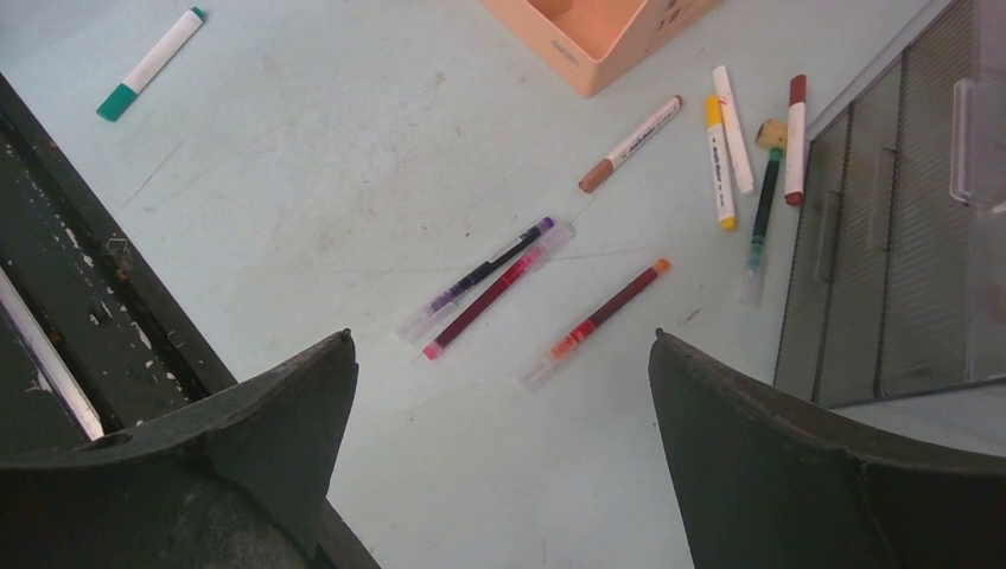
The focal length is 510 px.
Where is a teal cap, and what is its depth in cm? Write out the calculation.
Position in the image: (120, 100)
Endpoints: (103, 117), (129, 89)
Size in pixels = sqrt((129 - 103)^2 + (117 - 89)^2) = 38 px
Actual size: about 3.0 cm
Depth = focal length * actual size / size in pixels = 510 * 3.0 / 38 = 40.3 cm
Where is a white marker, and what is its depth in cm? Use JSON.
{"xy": [734, 136], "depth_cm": 41.6}
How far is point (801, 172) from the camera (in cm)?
39.3
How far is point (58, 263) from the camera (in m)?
0.36
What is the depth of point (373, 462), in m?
0.33
